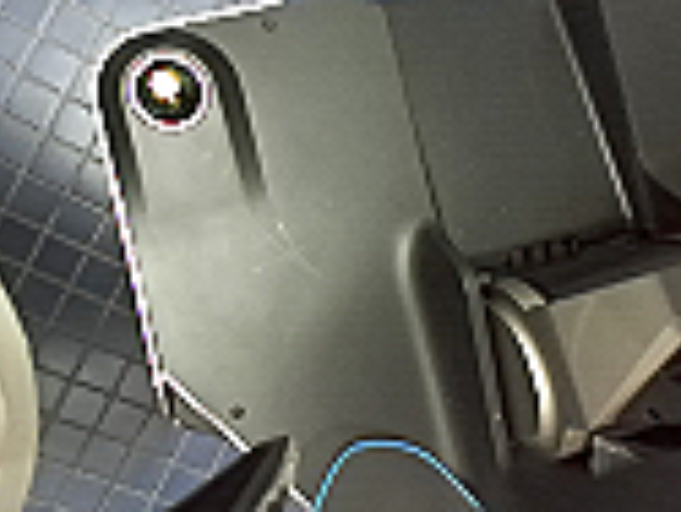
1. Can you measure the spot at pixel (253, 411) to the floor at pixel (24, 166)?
42.0 centimetres
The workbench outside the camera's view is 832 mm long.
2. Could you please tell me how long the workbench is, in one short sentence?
The workbench is 832 mm long.
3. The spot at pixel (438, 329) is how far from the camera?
35.9 centimetres
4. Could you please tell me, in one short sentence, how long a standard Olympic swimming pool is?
A standard Olympic swimming pool is 50 metres long.
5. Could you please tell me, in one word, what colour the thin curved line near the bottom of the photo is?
Blue
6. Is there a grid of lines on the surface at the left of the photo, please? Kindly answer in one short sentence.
Yes, the surface at the left has a grid of lines.
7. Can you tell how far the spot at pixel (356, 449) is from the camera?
35.3 centimetres
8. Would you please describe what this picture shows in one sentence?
A blurry close-up shows a dark grey panel with a bright, shiny round part near one corner, a surface marked with a grid behind it, angular grey parts on the right and a thin blue curve at the bottom.
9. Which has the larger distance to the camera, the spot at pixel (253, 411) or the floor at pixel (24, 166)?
the floor at pixel (24, 166)
